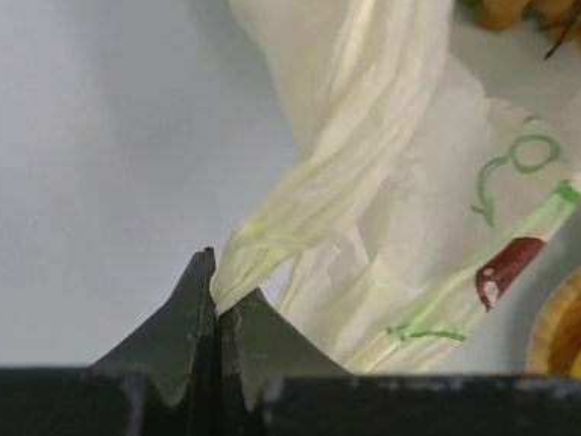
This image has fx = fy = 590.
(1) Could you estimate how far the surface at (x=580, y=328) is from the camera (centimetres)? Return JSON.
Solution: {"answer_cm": 30.4}
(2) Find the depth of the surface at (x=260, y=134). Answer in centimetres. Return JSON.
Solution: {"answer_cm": 32.1}
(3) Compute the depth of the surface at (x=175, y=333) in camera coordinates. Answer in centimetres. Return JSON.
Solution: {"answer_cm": 9.5}
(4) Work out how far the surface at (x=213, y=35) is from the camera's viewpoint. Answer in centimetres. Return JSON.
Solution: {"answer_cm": 32.0}
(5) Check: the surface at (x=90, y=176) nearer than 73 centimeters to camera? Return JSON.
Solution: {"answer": true}
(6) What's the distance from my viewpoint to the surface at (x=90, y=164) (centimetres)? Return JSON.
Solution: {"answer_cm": 31.7}
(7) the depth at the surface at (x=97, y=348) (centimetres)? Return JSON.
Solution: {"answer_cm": 31.8}
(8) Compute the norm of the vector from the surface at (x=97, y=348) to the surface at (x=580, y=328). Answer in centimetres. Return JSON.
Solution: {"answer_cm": 24.2}
